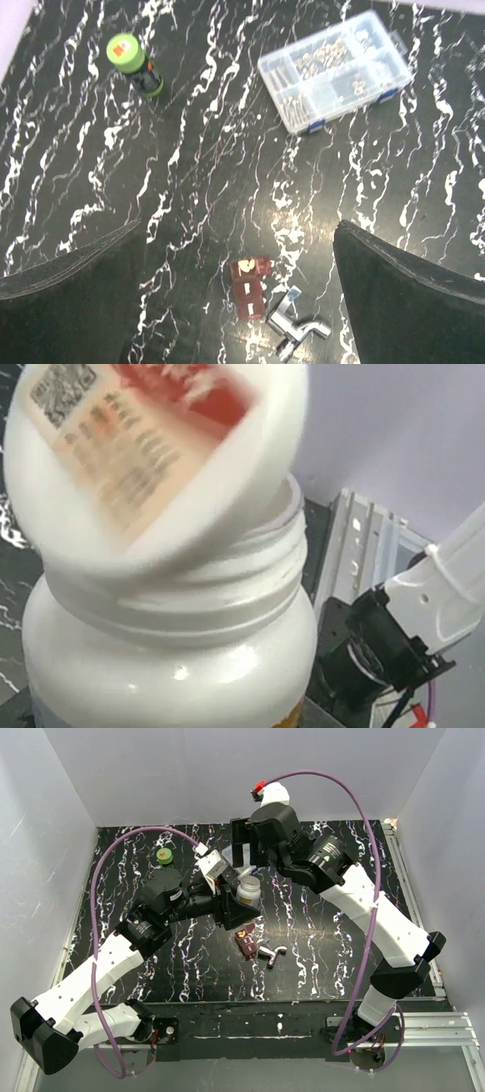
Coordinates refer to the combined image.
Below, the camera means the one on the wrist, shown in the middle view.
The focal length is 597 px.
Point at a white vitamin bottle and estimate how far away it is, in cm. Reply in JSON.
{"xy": [171, 724], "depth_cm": 8.4}
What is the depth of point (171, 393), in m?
0.075
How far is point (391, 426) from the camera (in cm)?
68.2
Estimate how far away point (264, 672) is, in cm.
8.6
